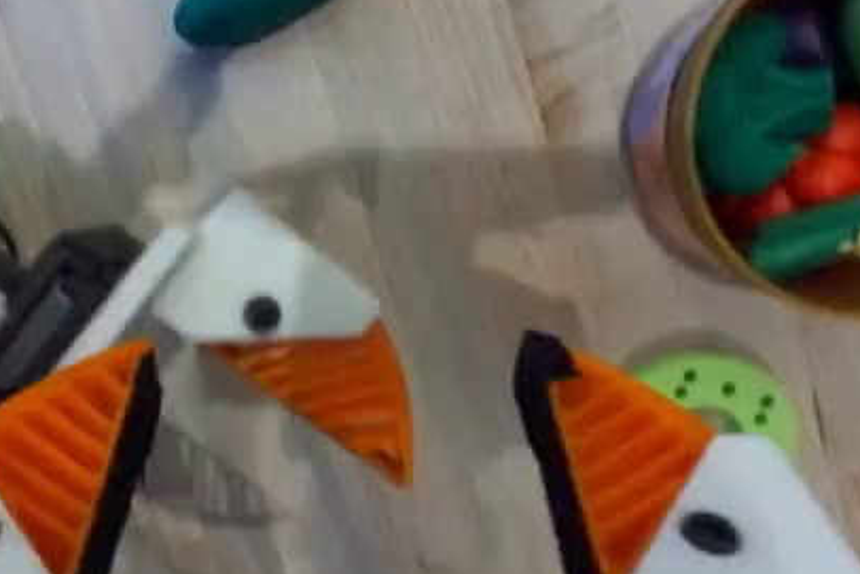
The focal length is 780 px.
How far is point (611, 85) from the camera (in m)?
0.357
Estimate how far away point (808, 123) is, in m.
0.293
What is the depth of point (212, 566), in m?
0.421
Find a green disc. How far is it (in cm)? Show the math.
Pixel: (714, 382)
Endpoints: (647, 366), (795, 416)
Span in the image = √((795 − 647)² + (416 − 366)²) = 156 px
Actual span ≈ 7.3 cm
Depth = focal length × actual span / span in the image = 780 × 7.3 / 156 = 36.5 cm
